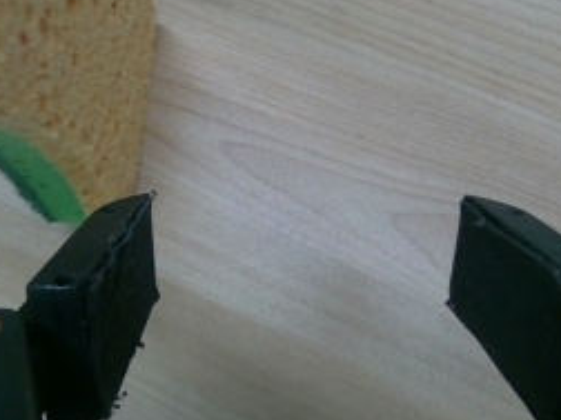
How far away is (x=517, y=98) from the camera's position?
168mm

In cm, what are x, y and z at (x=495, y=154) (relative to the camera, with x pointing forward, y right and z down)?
(16.4, 7.2, -1.9)

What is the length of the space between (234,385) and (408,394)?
52 mm

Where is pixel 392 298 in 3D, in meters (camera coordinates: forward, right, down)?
(0.153, 0.035, 0.028)

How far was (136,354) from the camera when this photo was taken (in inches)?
5.77

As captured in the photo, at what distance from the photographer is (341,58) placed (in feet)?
0.550

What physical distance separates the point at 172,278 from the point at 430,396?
0.282 ft

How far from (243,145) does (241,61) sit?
0.031 metres

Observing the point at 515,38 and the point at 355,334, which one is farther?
the point at 515,38

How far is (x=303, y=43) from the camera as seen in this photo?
168 mm

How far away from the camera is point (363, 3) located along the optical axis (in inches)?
6.78

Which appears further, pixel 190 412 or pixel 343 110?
pixel 343 110

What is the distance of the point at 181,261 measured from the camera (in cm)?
15.2

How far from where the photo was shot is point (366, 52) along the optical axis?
16.9cm

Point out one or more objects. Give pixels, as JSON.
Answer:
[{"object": "sponge", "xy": [45, 52]}]

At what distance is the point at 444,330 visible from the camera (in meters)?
0.152

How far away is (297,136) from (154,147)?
48 mm
